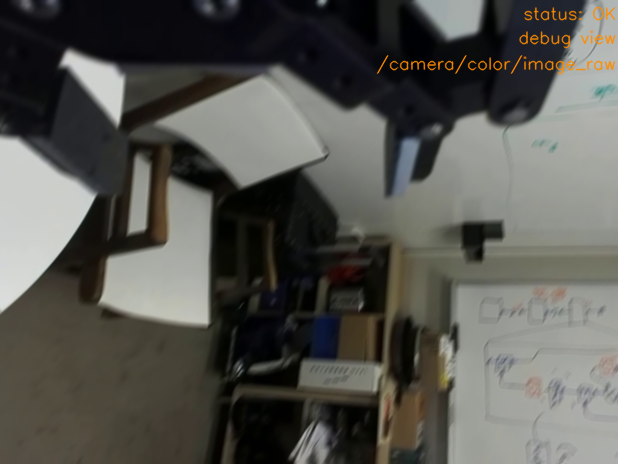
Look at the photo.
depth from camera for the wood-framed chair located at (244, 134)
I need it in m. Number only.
1.39
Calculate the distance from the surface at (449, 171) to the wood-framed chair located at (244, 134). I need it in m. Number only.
0.75
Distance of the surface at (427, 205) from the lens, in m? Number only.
1.99
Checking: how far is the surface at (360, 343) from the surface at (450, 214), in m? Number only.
0.76
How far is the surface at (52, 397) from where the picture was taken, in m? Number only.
1.65
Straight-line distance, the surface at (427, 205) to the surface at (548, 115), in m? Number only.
0.76
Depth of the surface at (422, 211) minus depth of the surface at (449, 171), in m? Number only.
0.37
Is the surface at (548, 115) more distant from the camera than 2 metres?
No
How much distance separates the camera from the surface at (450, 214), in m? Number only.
2.06
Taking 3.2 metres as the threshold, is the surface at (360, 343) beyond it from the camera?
No
